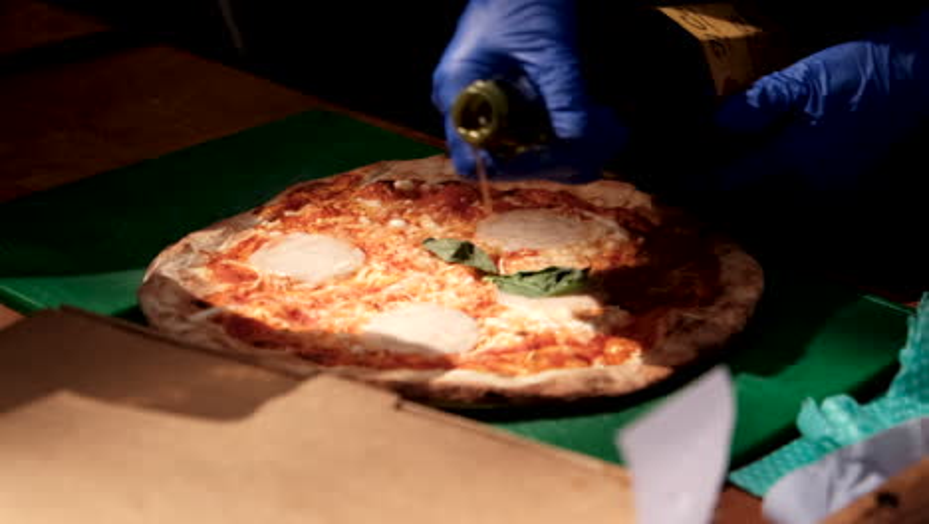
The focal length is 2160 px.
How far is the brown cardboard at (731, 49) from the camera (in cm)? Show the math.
Edges: (669, 5), (731, 94)
Physical size ≈ 5.8 cm
Apparent size = √((731 - 669)² + (94 - 5)²) = 108 px
Distance = focal length × physical size / apparent size = 2160 × 5.8 / 108 = 116.0 cm
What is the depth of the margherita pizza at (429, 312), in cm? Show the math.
Edges: (173, 245), (743, 328)
Physical size ≈ 28.3 cm
Apparent size = √((743 - 173)² + (328 - 245)²) = 576 px
Distance = focal length × physical size / apparent size = 2160 × 28.3 / 576 = 106.1 cm
